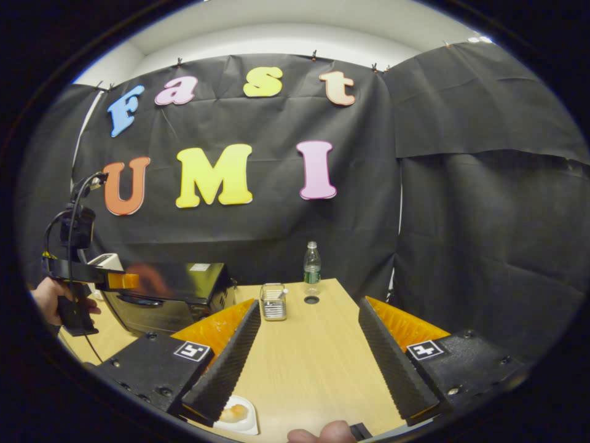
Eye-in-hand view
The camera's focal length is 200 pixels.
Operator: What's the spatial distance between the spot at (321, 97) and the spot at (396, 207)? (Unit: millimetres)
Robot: 766
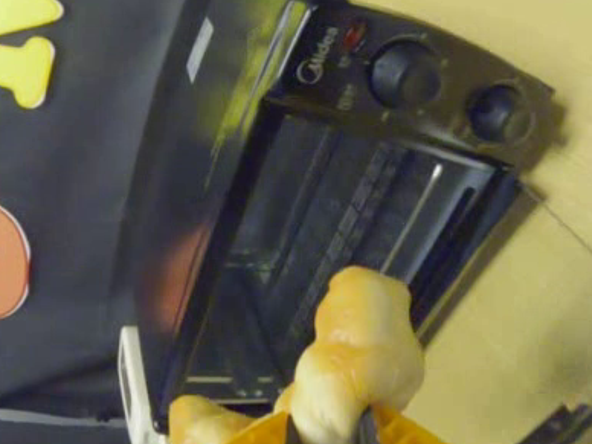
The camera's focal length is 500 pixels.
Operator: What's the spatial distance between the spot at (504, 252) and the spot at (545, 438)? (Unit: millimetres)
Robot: 166
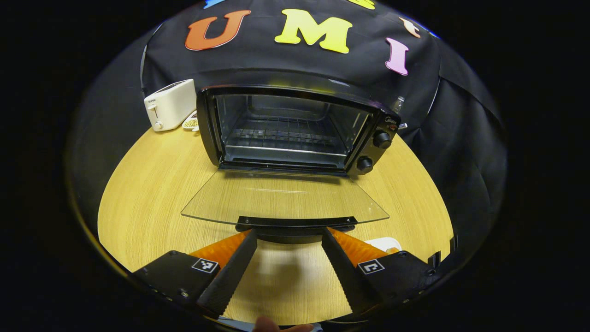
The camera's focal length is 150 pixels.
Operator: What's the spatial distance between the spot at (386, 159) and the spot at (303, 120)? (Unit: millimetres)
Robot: 281
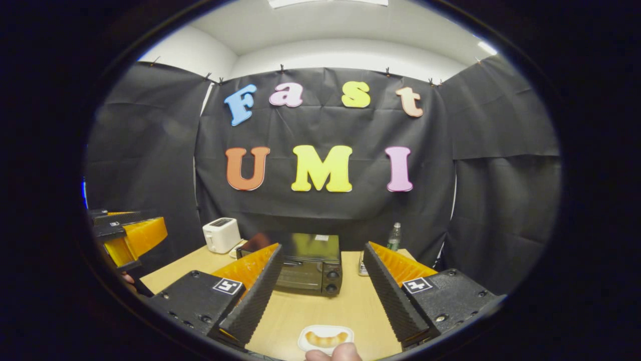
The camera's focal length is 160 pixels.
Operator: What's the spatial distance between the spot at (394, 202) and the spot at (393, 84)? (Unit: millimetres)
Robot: 1004
